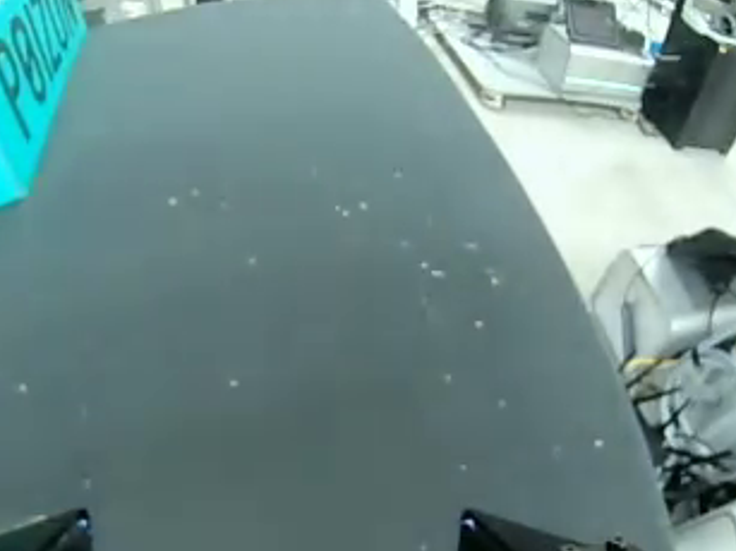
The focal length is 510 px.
Estimate the distance that separates the surface at 192,58 and the surface at 190,63. Answer in millimeters. 12 millimeters
Work out whether the surface at 192,58 or the surface at 351,168 is the more distant one. The surface at 192,58
Depth of the surface at 221,37 from the viewer? Answer in millimeters. 555 millimeters
For my depth test, please say which of the surface at 480,245 and the surface at 190,63 is the farther object. The surface at 190,63
Measure the straight-line distance from the surface at 221,37 to the surface at 550,336. Answer in millimeters. 502 millimeters
distance from camera to the surface at 377,166? Answer in millimeters. 396 millimeters
Taking depth into account, what's the distance between the surface at 377,166 and the surface at 351,168? Answer in millimeters. 21 millimeters
Report the depth value at the surface at 550,336. Answer in millimeters. 306 millimeters
